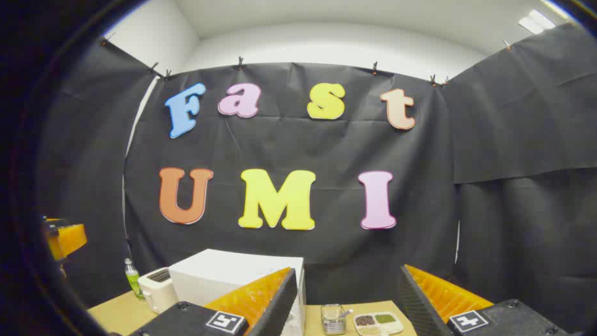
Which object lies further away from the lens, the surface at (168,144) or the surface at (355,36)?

the surface at (355,36)

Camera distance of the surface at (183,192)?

945 mm

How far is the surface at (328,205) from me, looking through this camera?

954 mm

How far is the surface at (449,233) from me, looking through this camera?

818 mm

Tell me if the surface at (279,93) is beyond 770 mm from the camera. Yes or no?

yes

